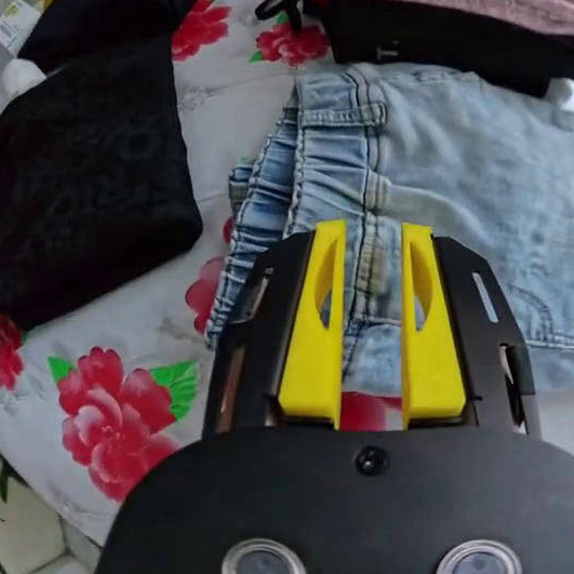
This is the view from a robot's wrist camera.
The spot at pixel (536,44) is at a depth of 0.158 metres.
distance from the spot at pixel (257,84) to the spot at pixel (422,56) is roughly 0.167 metres
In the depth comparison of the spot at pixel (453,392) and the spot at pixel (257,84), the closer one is the spot at pixel (453,392).
